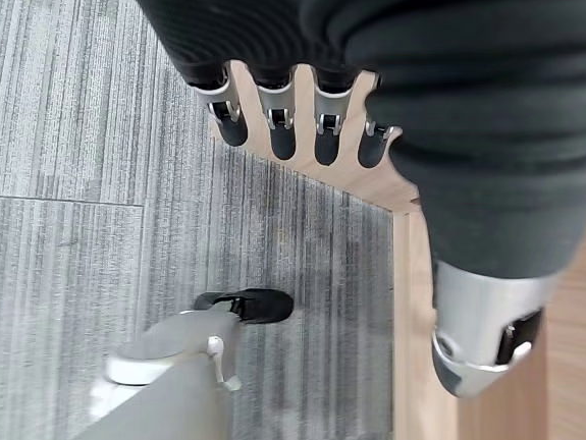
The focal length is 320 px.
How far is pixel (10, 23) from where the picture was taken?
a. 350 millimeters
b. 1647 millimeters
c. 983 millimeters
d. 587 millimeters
d. 587 millimeters

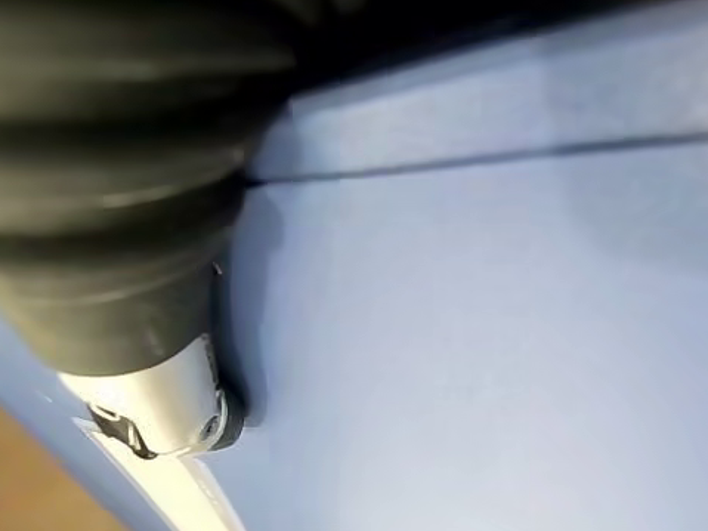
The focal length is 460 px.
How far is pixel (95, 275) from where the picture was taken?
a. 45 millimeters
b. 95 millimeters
b. 95 millimeters

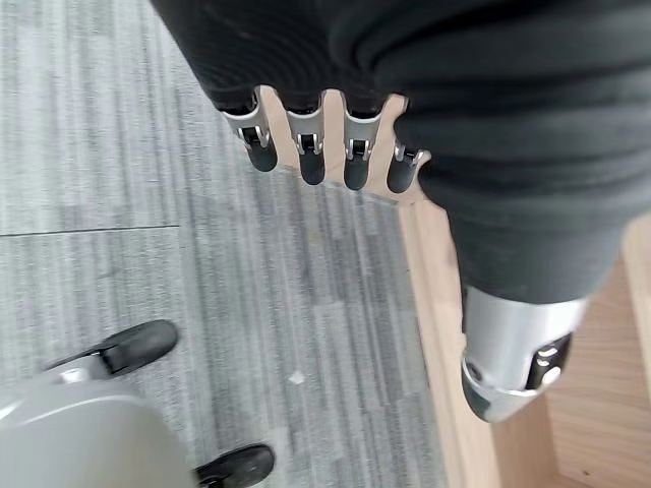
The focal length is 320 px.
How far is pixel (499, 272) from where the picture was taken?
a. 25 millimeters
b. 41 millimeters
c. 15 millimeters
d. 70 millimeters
d. 70 millimeters

